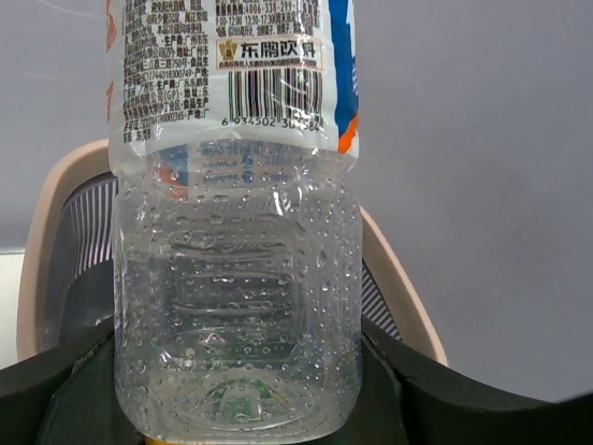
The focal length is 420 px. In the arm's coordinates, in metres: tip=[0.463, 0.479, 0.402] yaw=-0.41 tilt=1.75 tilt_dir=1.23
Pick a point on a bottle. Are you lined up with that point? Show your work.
Bottle: pixel (233, 99)
Going straight down, the gripper lands at: (243, 311)
Offset right in the picture ≈ -0.027 m
Offset up in the picture ≈ -0.008 m, ignoring height (the point only appears above the landing spot because of the viewpoint)
Picture right, in the arm's axes = (cos(yaw), sin(yaw)) = (cos(-0.41), sin(-0.41)) = (0.917, -0.399)
Picture up, in the arm's axes = (-sin(yaw), cos(yaw)) = (0.399, 0.917)
Move = offset right · picture right + offset up · picture up = -0.027 · (0.917, -0.399) + (-0.008) · (0.399, 0.917) = (-0.028, 0.003) m
New position = tip + move = (0.463, 0.479) + (-0.028, 0.003) = (0.435, 0.482) m
Length of the move = √((-0.028)² + 0.003²) = 0.028 m
Lined up (within 0.02 m)? 0.028 ≥ 0.02, so no
